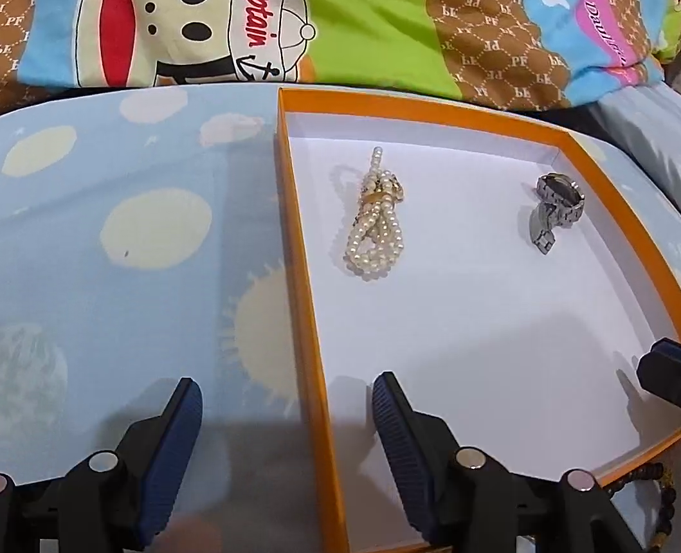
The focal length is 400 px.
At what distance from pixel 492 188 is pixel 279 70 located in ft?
0.66

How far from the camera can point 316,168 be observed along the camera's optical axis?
19.9 centimetres

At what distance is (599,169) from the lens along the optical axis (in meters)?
0.22

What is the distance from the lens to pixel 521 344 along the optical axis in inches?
6.09

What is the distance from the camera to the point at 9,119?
0.657 ft

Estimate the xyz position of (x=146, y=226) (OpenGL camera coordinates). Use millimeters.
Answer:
(-84, 23, -157)

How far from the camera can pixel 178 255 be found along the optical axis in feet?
0.49

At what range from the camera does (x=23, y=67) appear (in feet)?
0.73

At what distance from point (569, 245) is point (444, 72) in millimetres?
243

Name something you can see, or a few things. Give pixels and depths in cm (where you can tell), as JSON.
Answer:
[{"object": "dark bead string", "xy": [663, 501]}, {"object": "orange-rimmed box", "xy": [625, 224]}, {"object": "cushion", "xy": [59, 282], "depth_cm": 13.0}, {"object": "silver watch", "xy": [554, 208], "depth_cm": 20.6}, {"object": "pearl bracelet", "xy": [374, 221]}]

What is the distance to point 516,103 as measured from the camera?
0.37 meters

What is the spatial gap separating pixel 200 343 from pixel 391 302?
0.243 feet

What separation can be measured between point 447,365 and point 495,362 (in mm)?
22

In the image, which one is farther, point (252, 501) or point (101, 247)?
point (101, 247)

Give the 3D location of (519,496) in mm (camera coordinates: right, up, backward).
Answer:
(41, -47, -70)

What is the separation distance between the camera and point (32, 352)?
110 millimetres

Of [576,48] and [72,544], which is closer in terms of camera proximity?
[72,544]
